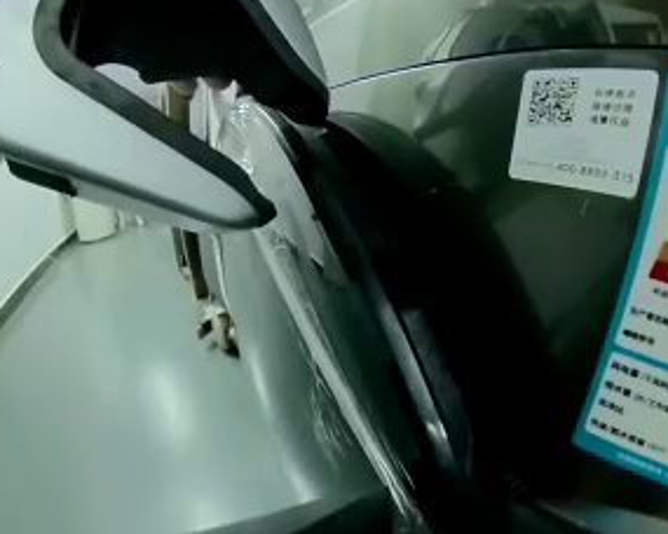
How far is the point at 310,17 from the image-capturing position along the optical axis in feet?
0.679

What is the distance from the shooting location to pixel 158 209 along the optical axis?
4.05 inches

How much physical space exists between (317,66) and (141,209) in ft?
0.250

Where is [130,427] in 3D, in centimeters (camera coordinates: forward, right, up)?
(116.0, -74.3, -52.7)

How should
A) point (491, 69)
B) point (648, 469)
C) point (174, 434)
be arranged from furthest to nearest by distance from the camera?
point (174, 434)
point (491, 69)
point (648, 469)

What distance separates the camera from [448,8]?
11.0cm

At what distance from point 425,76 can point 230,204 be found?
0.083 metres

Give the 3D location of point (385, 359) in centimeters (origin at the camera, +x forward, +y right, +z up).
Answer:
(10.6, 1.5, -2.8)

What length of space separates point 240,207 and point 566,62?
0.333 feet

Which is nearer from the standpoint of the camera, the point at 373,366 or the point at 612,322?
the point at 612,322

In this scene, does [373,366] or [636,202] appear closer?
[636,202]

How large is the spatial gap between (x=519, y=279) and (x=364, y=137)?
0.337 feet

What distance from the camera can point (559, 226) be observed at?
0.084 meters

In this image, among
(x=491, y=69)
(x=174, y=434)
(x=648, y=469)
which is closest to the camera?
(x=648, y=469)

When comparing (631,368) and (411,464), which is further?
(411,464)

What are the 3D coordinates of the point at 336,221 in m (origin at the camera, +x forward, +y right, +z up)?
(0.119, 0.001, 0.015)

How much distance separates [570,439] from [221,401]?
128.2 centimetres

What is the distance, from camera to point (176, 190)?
0.329ft

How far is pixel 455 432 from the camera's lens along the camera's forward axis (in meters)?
0.097

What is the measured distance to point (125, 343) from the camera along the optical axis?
1.716m

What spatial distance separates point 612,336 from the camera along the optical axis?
0.072m

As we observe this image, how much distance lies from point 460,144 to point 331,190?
0.151 ft

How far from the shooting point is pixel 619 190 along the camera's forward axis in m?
0.067
